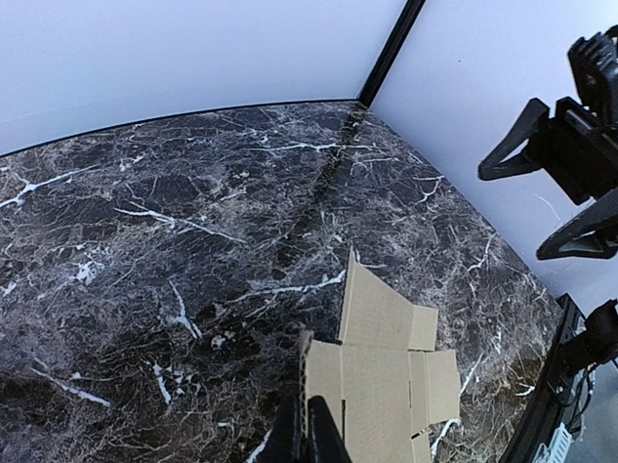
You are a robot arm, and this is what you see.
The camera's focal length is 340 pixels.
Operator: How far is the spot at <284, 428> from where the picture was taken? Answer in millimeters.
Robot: 72 millimeters
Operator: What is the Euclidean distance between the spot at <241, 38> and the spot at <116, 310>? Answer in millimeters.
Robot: 478 millimeters
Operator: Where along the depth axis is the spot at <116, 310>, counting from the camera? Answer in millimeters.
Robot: 288 millimeters
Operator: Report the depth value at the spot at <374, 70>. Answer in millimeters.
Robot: 807 millimeters
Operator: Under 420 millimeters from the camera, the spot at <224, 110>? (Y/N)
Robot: N
